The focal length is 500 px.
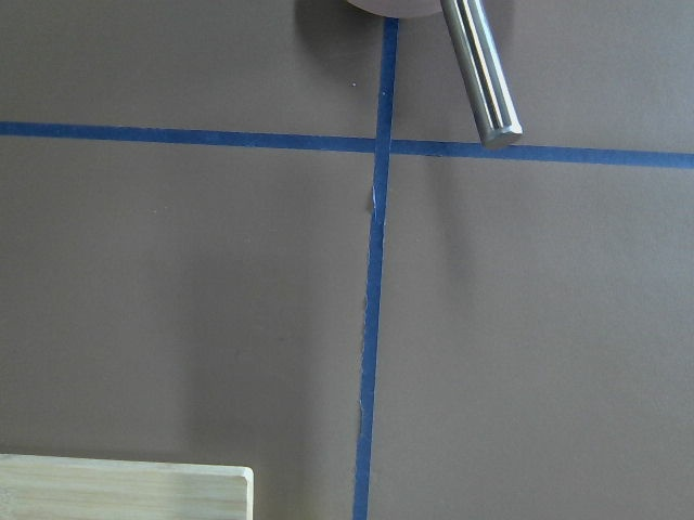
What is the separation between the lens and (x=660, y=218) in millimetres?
339

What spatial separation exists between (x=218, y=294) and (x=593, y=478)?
288 millimetres

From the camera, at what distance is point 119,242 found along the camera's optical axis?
14.02 inches

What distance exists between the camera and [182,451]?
0.35 metres

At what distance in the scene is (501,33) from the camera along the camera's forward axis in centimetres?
34.4

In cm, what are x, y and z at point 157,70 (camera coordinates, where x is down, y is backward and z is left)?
(-13.3, -35.4, 13.5)

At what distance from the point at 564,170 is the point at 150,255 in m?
0.29

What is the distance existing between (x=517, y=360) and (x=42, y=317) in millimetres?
337

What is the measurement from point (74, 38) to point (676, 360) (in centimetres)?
47.6

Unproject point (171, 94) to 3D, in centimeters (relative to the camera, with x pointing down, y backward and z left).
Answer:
(-11.6, -35.4, 12.5)

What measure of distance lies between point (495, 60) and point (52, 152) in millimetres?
307

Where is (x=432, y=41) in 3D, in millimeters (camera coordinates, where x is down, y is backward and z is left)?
(-150, -346, -58)

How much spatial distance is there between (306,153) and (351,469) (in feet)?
0.73

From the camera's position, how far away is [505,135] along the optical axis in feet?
0.75

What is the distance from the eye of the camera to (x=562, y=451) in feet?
1.12

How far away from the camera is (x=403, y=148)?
1.137ft

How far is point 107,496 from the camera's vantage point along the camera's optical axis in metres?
0.34

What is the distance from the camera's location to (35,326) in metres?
0.36
